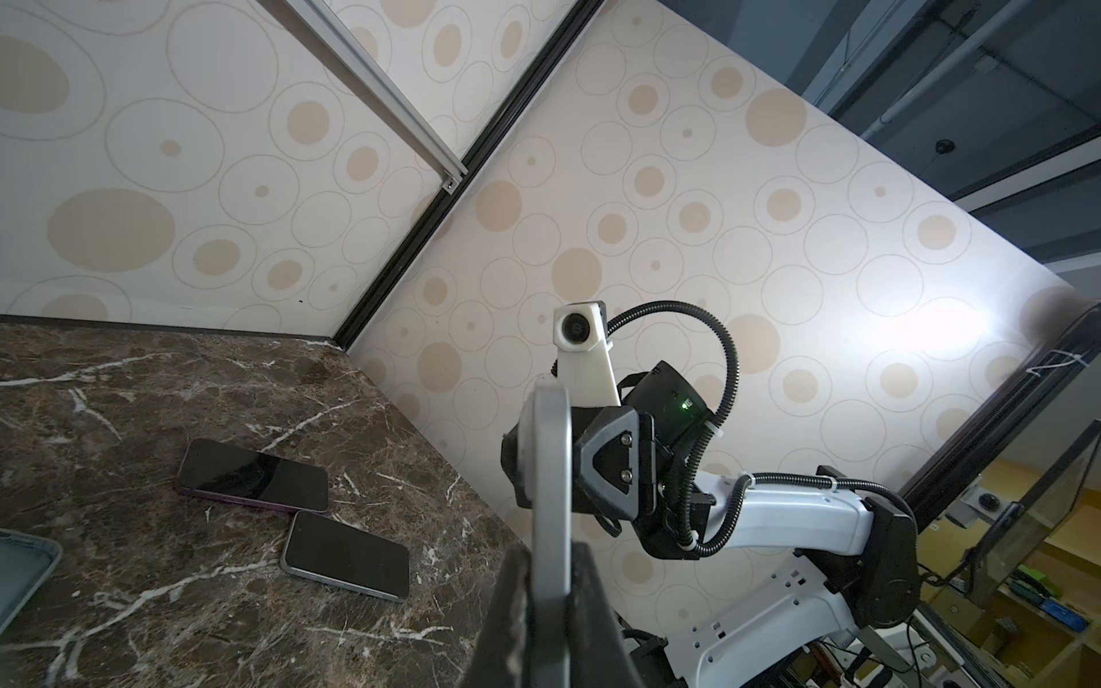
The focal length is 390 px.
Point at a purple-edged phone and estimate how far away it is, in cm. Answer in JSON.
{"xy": [227, 474], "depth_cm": 40.5}
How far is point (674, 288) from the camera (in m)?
0.745
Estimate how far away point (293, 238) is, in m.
0.623
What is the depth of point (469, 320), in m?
0.830
